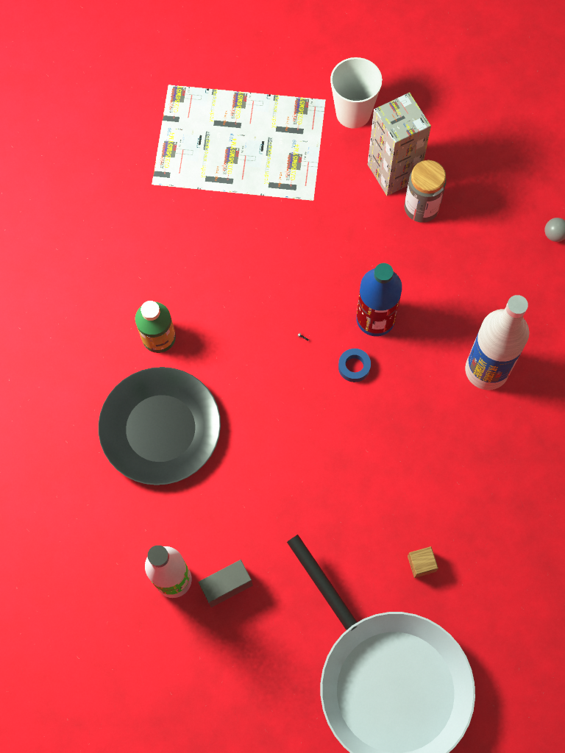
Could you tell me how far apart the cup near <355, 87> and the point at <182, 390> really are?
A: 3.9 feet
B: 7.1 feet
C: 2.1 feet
C
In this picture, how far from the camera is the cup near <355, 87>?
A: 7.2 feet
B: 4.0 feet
A
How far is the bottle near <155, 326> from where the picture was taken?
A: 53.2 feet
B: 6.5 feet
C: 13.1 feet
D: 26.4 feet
B
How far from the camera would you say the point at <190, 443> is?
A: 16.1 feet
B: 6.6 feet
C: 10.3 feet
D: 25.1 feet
B
